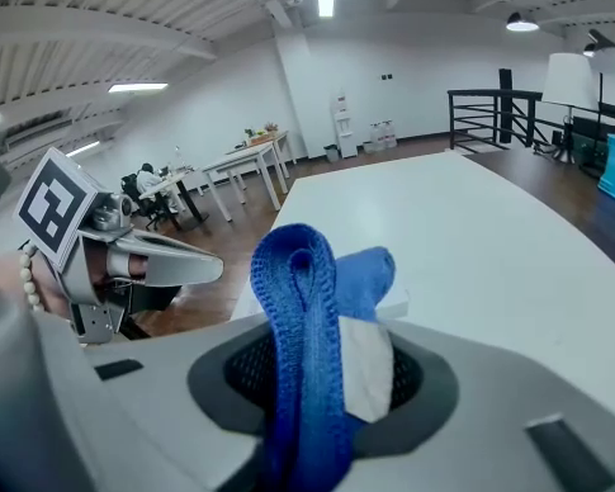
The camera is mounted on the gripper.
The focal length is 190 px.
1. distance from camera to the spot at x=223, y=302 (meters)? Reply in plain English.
The depth is 1.41 metres.
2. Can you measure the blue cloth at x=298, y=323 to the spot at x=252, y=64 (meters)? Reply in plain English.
Straight line: 4.07 metres.
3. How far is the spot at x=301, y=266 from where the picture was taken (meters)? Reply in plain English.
Close to 0.10 metres.
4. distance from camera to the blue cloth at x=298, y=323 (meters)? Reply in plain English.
About 0.08 metres from the camera.
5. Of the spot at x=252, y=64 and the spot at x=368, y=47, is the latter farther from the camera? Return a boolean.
false
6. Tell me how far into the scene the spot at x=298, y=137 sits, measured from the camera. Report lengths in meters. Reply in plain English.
Estimated at 3.22 metres.
